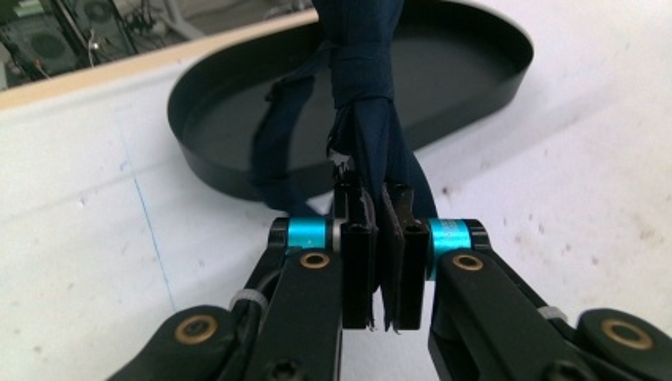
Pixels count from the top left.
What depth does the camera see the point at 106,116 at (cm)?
I'd estimate 27.2 centimetres.
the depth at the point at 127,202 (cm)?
Approximately 21.9 centimetres.
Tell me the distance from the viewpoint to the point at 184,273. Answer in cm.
The point at 184,273 sits about 18.8 centimetres away.
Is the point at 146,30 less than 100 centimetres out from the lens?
no
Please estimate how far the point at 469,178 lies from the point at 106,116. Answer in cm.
The distance is about 28.0 centimetres.
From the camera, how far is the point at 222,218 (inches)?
Roughly 8.3 inches.
